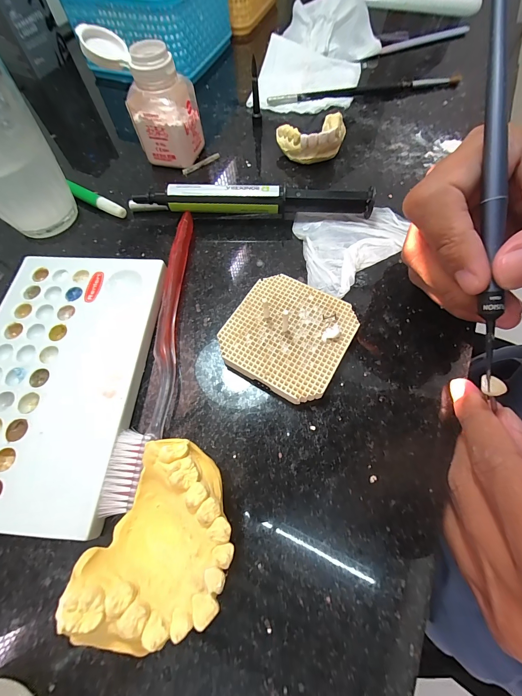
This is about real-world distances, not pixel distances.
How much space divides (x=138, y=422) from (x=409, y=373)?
14.8cm

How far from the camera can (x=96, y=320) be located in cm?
17.3

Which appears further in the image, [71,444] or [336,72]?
[336,72]

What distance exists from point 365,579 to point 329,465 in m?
0.04

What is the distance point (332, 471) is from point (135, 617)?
0.302 feet

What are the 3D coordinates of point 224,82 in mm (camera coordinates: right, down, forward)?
(-38, -282, 313)

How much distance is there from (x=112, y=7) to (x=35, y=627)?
1.450 feet

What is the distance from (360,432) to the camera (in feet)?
0.49

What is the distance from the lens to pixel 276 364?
157 millimetres

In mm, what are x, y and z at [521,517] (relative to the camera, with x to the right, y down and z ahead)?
(91, 59, 103)

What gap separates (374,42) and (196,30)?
0.19 m

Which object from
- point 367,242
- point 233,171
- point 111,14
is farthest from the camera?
point 111,14

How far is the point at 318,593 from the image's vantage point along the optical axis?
0.12 m

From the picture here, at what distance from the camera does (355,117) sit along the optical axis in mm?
272

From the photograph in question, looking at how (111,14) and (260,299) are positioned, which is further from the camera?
(111,14)

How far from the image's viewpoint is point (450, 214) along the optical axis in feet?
0.38

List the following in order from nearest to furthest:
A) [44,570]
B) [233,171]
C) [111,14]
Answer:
[44,570] → [233,171] → [111,14]

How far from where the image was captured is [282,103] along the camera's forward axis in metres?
0.28

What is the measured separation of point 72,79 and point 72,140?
6.3 cm

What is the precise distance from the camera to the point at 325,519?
133mm

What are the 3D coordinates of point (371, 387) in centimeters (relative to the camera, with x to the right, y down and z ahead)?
(6.0, 2.1, 15.9)

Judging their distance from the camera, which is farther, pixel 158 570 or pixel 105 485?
pixel 105 485

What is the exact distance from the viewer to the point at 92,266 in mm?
191
